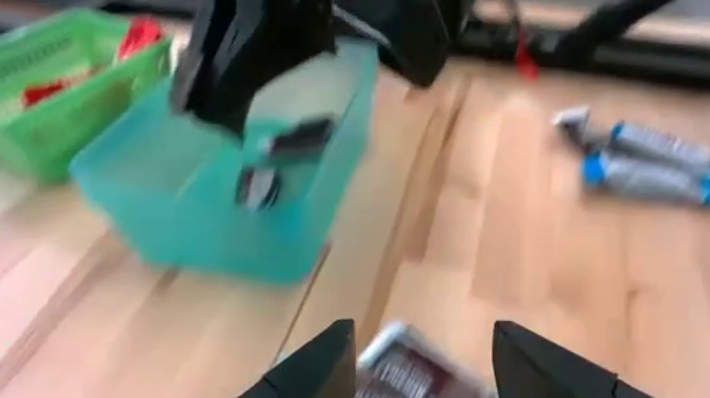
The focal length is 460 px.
TCP advance needed to reach the teal bin @ x=156, y=171: 0.198 metres
lateral correction for the teal bin @ x=156, y=171: left
